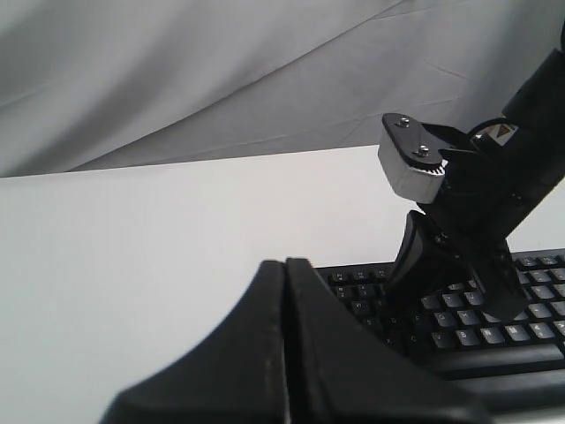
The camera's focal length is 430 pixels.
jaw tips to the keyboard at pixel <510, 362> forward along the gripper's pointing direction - 14.9 centimetres
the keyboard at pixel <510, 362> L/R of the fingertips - right
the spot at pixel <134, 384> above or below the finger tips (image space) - below
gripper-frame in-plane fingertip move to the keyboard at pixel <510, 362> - right: 16.2 centimetres, down: 15.1 centimetres
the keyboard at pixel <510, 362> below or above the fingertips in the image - below
